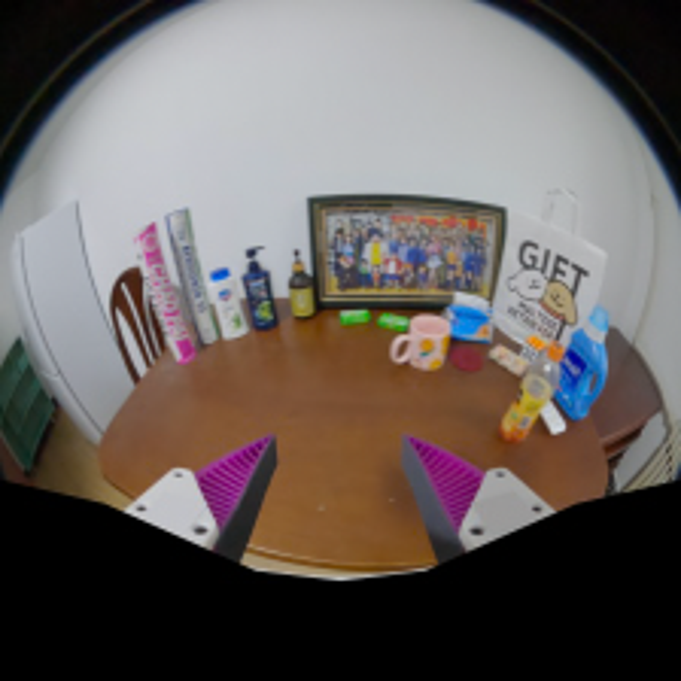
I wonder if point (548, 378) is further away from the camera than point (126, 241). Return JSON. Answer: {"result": false}
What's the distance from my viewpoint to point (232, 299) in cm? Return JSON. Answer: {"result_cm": 68}
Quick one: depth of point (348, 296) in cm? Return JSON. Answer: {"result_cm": 83}
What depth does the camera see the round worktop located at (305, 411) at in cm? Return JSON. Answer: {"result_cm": 51}
